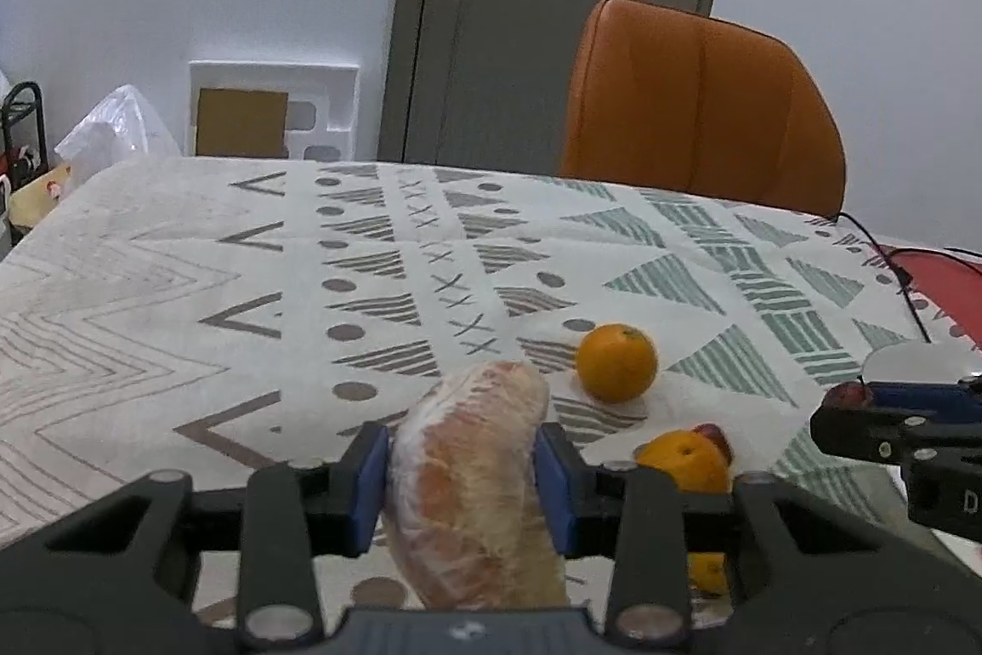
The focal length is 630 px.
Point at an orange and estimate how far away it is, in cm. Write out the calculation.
Pixel: (615, 358)
Edge pixels: (577, 370), (657, 354)
Size in pixels = sqrt((657 - 577)**2 + (370 - 354)**2) = 82 px
True size ~ 3.9 cm
Depth = focal length * true size / size in pixels = 630 * 3.9 / 82 = 30.0 cm
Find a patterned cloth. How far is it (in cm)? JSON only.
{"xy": [213, 320], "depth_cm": 29.5}
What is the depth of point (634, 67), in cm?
72.2
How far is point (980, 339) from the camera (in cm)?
42.6
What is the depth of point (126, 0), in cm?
136.1
